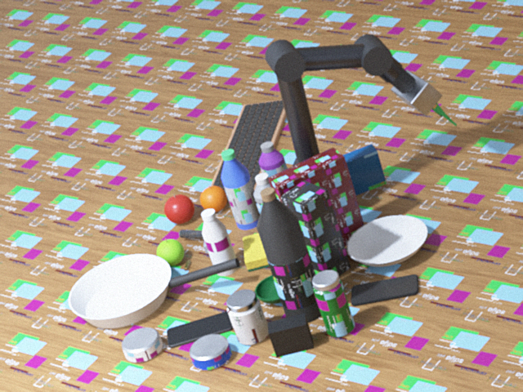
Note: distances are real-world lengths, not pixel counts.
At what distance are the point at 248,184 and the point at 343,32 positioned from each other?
90.8 centimetres

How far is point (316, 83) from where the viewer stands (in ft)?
15.33

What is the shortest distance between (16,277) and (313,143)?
2.681ft

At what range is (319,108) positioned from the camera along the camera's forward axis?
179.43 inches

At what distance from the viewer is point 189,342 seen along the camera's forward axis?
383.8 cm

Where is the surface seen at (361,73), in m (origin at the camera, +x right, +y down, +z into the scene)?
(0.259, -0.316, 4.651)

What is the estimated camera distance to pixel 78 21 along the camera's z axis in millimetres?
5424

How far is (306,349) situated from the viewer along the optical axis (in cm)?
370.3

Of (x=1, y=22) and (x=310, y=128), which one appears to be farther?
(x=1, y=22)

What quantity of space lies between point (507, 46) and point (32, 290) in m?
1.36

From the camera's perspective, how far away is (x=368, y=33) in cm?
483.4

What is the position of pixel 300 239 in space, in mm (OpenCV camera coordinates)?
(80, 90, 3701)

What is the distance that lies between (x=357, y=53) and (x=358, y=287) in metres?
0.51

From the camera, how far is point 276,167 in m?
4.21

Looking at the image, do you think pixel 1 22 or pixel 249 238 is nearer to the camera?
pixel 249 238

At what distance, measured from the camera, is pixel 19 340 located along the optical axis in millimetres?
4033

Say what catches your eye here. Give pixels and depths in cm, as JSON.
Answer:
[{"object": "pan", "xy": [131, 288], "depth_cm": 407.8}, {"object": "phone", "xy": [198, 329], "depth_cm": 386.0}]

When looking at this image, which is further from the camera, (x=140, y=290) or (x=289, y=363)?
(x=140, y=290)
